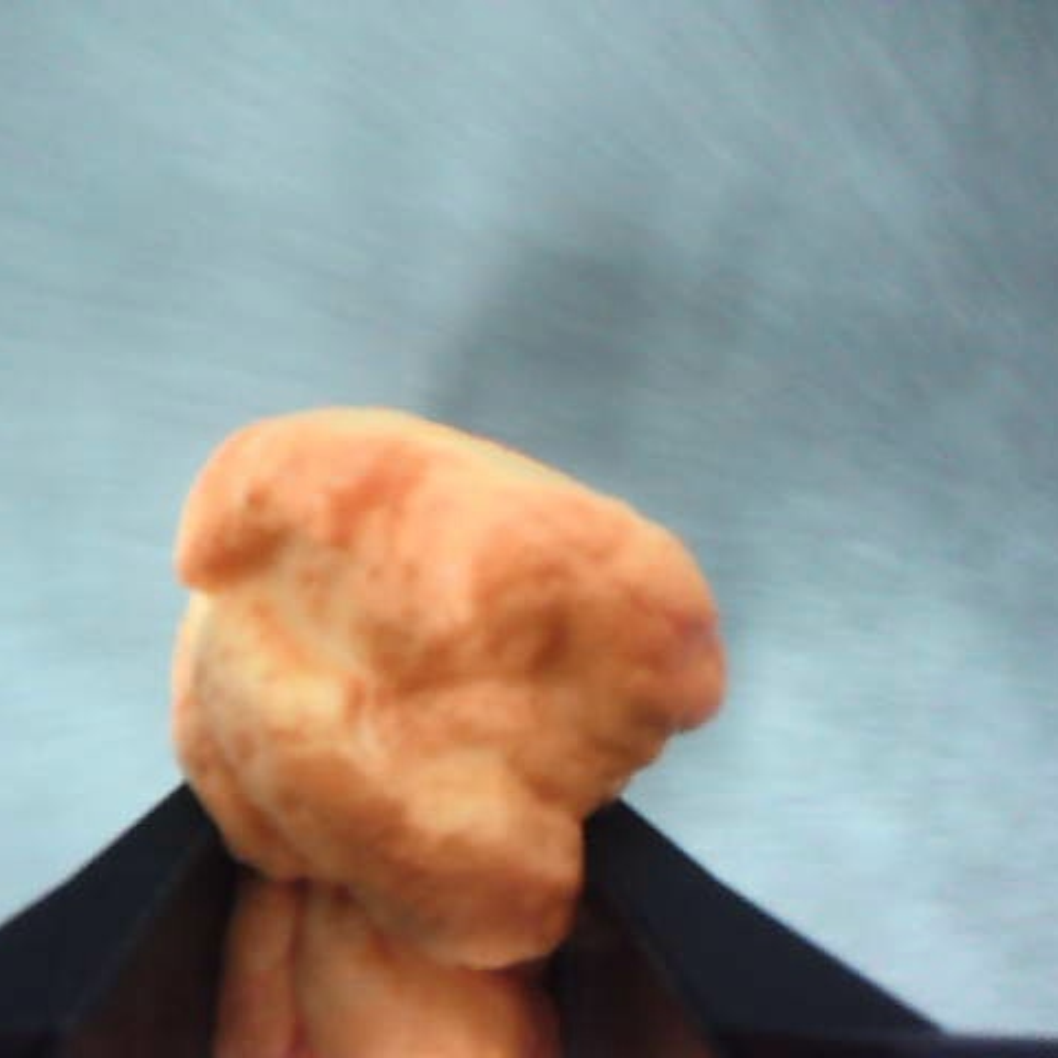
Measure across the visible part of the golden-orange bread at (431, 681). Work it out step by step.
Physical size ≈ 4.4 cm
Edges: (179, 548), (624, 782)
Apparent size = √((624 - 179)² + (782 - 548)²) = 503 px
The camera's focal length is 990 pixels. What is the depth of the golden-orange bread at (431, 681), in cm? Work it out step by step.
Distance from the camera = focal length × physical size / apparent size = 990 × 4.4 / 503 = 8.7 cm
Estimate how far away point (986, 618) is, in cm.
15.5
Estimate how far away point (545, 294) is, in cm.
16.1
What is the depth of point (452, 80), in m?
0.16
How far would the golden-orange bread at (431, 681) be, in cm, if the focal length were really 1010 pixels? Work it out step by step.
Distance from the camera = focal length × physical size / apparent size = 1010 × 4.4 / 503 = 8.8 cm
